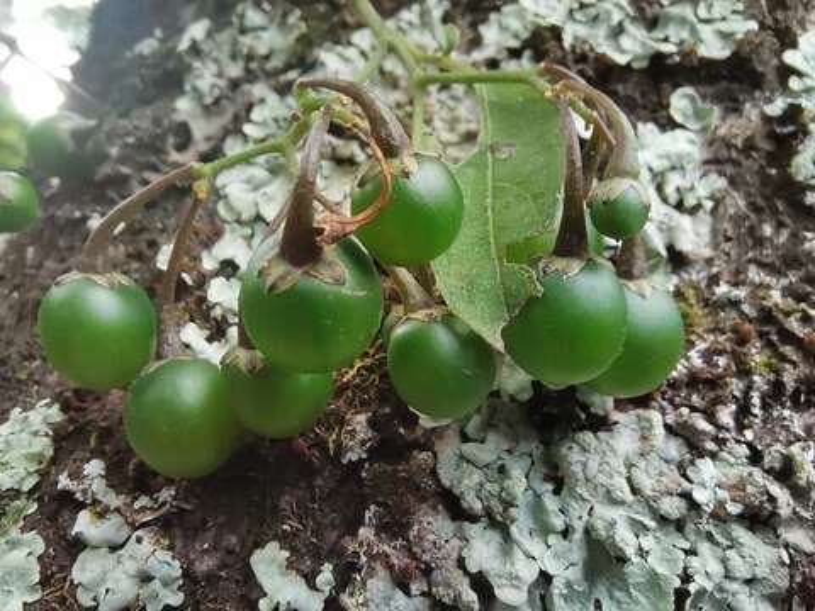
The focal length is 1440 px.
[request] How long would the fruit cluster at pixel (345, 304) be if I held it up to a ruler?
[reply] Around 5.4 cm.
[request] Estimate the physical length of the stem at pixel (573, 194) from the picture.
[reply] Around 1.4 cm.
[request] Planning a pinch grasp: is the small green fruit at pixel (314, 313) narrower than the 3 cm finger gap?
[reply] Yes.
